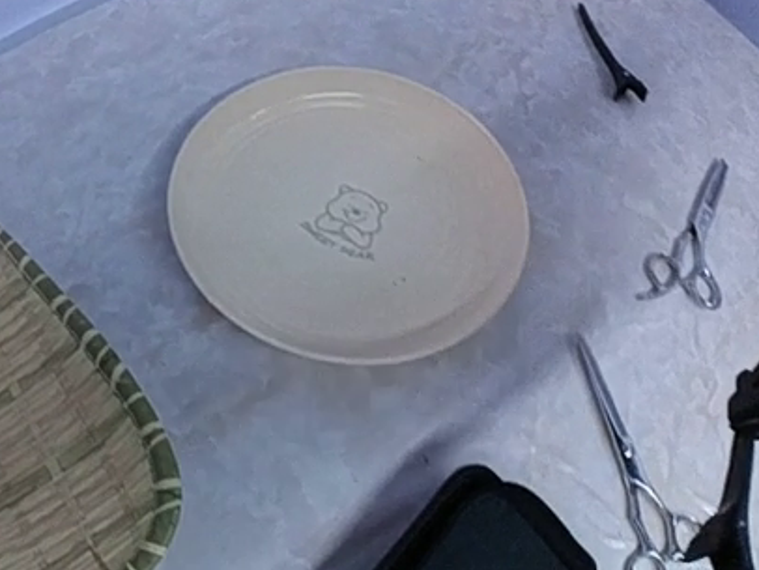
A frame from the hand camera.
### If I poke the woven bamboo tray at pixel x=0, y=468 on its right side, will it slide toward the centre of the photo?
no

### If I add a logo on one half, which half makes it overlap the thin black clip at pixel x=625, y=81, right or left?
right

